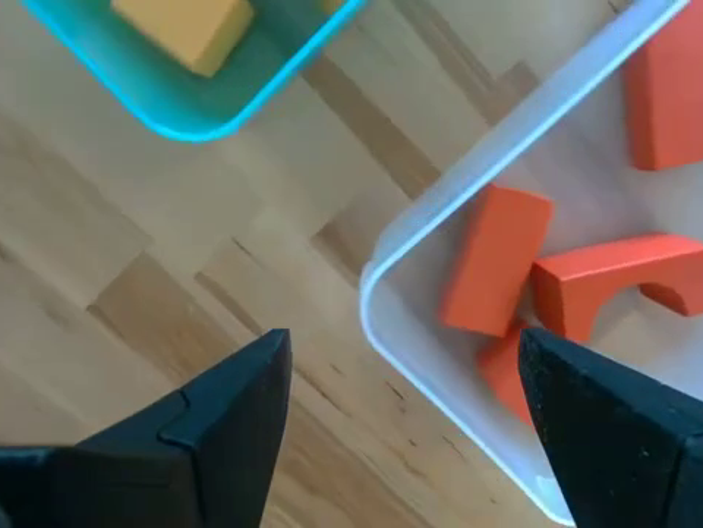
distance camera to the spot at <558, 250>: 8.3 inches
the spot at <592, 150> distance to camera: 7.9 inches
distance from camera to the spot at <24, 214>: 7.7 inches
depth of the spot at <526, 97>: 7.7 inches
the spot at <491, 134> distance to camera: 7.7 inches
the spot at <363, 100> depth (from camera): 7.6 inches
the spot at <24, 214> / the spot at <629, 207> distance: 10.1 inches
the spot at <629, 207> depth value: 8.2 inches
